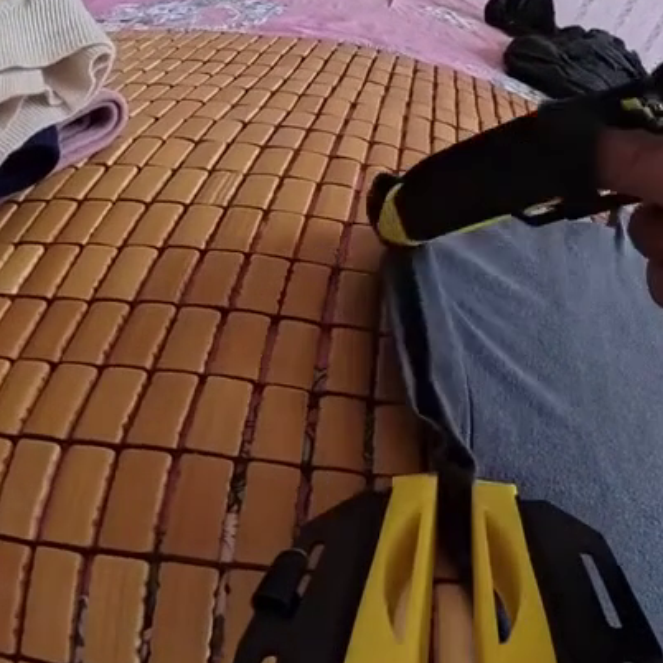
Give me the range from the camera to the spot at (x=609, y=299). Use centimeters. Leave out the unit.
27.4
Tell me how far it is between the spot at (x=269, y=289) and the spot at (x=145, y=155). Use centimeters. Leave out the unit.
16.3
Estimate how far from the lens the spot at (x=165, y=131) is. Use centimeters. Leave out the unit.
33.9
The spot at (x=144, y=462) vs the spot at (x=145, y=155), which is nearer the lens?
spot at (x=144, y=462)
How far would I have to move to get from the spot at (x=249, y=551) to the spot at (x=541, y=475) in a straight line (centimeters)? Leave out the unit.
12.3
Is it more than 30 cm from the camera to the spot at (x=269, y=289)? Write 1 for yes and 0 for no.
0
what is distance of the spot at (x=249, y=551) to the camera
Use centimeters. Leave out the unit.
14.6
camera to the spot at (x=541, y=475) distance pls
Use centimeters. Leave out the unit.
17.5
